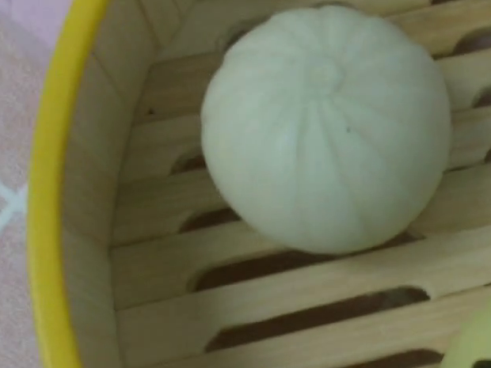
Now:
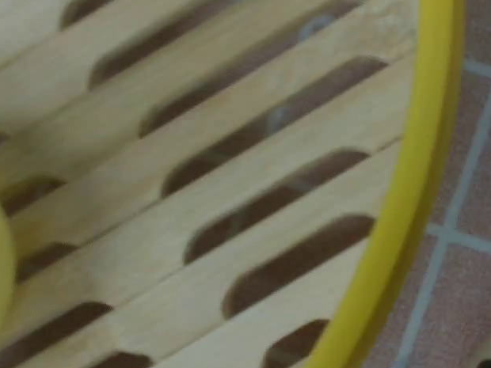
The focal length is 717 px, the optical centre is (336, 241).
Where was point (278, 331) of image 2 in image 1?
out of view
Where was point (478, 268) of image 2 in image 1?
out of view
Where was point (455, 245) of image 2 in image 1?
out of view
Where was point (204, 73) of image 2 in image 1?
out of view
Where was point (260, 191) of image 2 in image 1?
out of view
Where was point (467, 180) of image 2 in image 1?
out of view
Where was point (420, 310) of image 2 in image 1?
out of view
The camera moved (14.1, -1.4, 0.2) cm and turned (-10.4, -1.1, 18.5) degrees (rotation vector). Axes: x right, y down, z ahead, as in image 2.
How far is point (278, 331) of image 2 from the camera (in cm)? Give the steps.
In image 1: out of view, so can't triangulate
Estimated depth ≈ 14.6 cm
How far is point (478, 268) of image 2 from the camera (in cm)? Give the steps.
In image 1: out of view, so can't triangulate
Estimated depth ≈ 17.2 cm
